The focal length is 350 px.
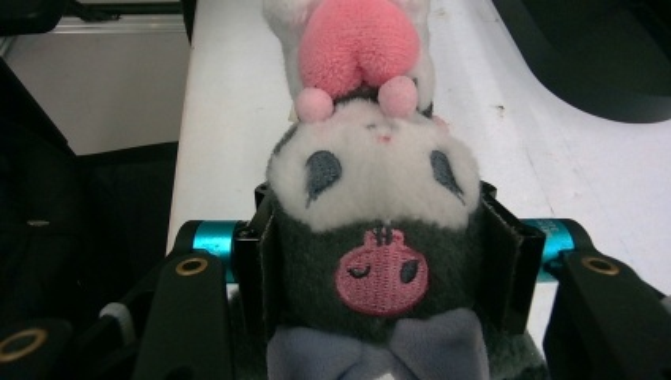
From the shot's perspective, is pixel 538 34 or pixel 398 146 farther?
pixel 538 34

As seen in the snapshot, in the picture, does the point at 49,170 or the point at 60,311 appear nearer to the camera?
the point at 60,311

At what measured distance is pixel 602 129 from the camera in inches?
10.79

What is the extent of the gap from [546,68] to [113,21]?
1577mm

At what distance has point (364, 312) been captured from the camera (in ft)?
0.200

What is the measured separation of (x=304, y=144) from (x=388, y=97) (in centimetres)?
1.9

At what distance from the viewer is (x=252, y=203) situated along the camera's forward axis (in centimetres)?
23.9

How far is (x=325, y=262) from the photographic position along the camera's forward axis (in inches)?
2.39

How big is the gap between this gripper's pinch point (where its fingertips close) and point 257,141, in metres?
0.173

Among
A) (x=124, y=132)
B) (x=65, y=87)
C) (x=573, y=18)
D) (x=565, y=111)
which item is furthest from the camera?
(x=65, y=87)

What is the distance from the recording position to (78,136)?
3.528 ft

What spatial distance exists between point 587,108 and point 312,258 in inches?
12.33

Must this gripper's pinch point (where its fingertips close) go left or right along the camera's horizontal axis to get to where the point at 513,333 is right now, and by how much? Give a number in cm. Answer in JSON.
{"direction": "right", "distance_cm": 2.7}

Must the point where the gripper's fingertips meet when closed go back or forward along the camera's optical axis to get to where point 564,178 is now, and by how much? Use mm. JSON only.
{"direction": "forward", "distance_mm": 139}

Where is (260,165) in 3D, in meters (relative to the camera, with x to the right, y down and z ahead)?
(-0.055, -0.018, 0.255)

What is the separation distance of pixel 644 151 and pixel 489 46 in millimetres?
151

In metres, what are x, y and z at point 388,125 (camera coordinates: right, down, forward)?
(0.010, -0.012, 0.066)

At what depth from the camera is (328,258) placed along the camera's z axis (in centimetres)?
6.0

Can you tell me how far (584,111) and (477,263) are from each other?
0.288 meters

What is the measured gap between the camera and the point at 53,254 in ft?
0.992

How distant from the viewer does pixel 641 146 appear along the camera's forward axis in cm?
26.7

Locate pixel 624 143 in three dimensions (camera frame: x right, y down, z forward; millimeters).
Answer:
(227, -36, 268)

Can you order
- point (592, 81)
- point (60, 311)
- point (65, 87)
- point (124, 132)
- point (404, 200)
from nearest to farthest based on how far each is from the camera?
point (404, 200), point (592, 81), point (60, 311), point (124, 132), point (65, 87)

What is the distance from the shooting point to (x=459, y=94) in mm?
290

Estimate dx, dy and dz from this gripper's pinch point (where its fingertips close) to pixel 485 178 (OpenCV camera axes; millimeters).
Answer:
(101, -15, 138)

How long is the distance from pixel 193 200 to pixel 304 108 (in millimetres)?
196

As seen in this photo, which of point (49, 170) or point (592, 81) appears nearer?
point (592, 81)
